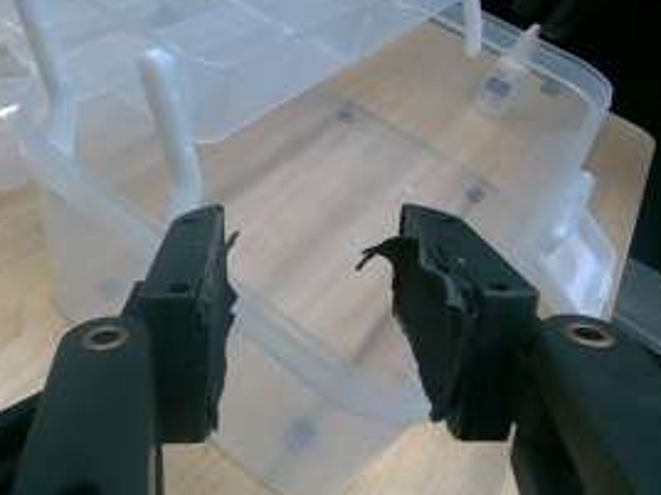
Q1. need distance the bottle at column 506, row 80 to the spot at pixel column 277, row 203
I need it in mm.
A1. 197

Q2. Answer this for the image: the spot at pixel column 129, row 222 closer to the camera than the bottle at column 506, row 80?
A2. yes

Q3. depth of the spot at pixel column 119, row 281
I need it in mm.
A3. 203

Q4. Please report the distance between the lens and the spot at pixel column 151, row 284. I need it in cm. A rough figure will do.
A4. 8

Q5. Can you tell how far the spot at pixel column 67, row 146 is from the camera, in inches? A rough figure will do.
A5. 7

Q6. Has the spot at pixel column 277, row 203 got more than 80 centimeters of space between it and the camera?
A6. no

